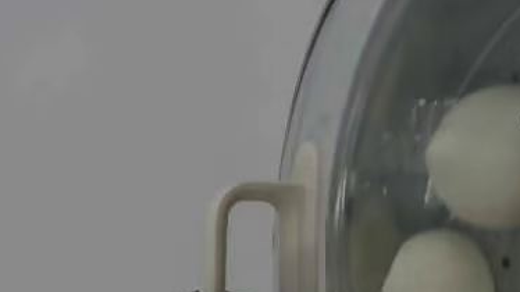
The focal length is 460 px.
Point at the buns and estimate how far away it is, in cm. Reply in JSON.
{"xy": [498, 155], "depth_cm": 21.6}
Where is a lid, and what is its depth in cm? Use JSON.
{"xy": [442, 141], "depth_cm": 25.7}
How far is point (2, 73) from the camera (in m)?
0.527
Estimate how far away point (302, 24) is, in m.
0.541
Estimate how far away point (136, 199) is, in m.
0.531
